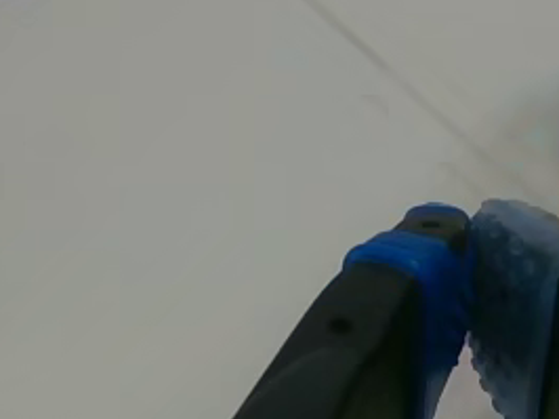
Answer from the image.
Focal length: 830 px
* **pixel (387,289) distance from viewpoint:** 10 centimetres
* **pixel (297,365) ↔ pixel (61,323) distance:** 29 centimetres
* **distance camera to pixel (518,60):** 34 centimetres
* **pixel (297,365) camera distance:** 8 centimetres
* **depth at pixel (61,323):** 35 centimetres
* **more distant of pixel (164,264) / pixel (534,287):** Pixel (164,264)
